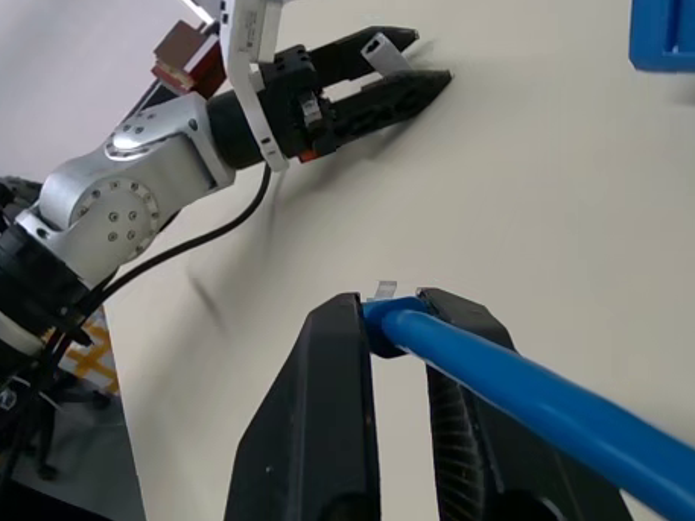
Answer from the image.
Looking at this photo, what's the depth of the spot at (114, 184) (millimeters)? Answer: About 334 millimeters
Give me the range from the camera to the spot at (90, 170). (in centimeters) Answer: About 33.4 centimeters
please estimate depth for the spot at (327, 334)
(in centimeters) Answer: About 7.8 centimeters
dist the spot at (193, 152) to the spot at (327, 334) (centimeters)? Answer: About 30.5 centimeters
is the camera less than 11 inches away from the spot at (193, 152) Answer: No
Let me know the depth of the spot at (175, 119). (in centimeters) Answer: About 35.8 centimeters
